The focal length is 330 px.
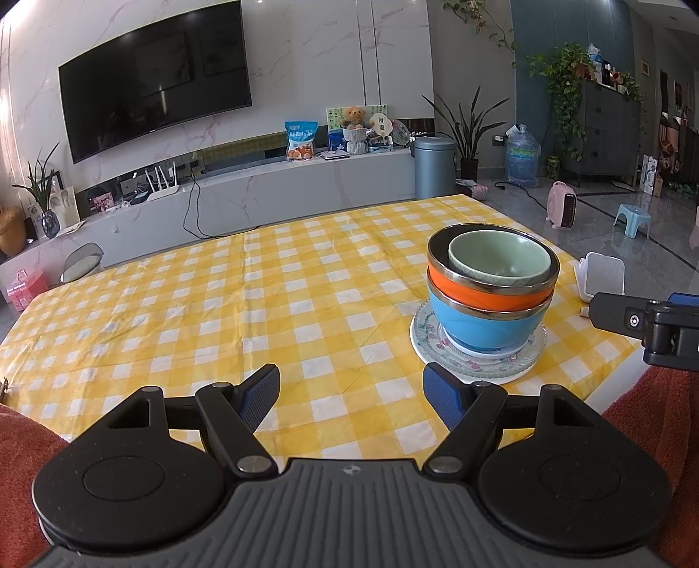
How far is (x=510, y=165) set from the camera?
2.086 m

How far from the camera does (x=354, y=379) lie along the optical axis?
30.9 cm

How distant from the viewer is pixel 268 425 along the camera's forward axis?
268mm

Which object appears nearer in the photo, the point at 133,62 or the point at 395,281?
the point at 395,281

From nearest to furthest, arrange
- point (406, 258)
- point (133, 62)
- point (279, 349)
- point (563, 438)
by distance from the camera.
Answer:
point (563, 438)
point (279, 349)
point (406, 258)
point (133, 62)

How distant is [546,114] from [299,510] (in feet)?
9.647

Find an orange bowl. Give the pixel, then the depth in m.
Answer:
(481, 297), 0.249 m

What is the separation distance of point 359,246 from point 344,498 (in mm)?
511

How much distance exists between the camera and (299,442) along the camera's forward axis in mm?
253

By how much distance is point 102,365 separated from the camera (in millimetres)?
340

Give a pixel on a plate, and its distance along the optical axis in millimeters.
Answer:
[426,345], 321 millimeters

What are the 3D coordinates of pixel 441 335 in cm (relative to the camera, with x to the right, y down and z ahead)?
(9.5, 4.5, 33.0)

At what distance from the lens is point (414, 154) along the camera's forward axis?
5.653ft

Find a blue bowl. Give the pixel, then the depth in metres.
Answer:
(485, 328), 0.259 metres

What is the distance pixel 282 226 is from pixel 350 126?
1.375 meters

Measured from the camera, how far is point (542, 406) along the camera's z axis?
0.244 feet

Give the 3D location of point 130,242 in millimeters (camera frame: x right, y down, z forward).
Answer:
(-1285, -293, 1583)

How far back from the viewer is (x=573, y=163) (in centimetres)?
205.6

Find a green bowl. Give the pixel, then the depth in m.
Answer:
(499, 260), 0.299 m

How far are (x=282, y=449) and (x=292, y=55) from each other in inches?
78.53

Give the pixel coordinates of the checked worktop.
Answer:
[219,306]

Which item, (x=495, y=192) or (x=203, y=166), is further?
(x=495, y=192)
